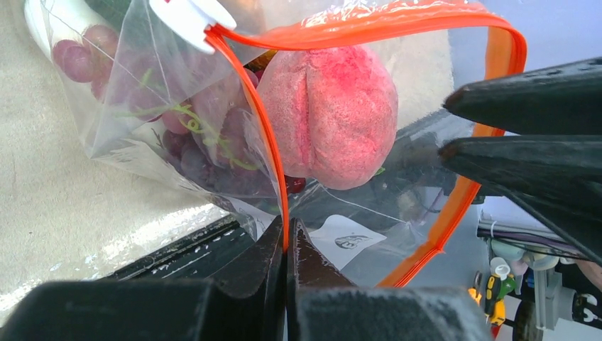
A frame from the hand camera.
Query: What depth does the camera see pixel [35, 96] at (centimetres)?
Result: Pixel [35, 96] sits about 21.3 centimetres away.
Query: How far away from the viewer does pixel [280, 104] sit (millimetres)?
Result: The depth is 126 millimetres.
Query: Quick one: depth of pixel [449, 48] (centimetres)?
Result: It's roughly 62.1 centimetres from the lens.
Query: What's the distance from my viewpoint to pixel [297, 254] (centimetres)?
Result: Maybe 9.4 centimetres.
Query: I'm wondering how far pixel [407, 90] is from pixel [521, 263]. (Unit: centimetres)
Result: roughly 57.3 centimetres
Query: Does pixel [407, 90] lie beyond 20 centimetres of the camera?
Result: yep
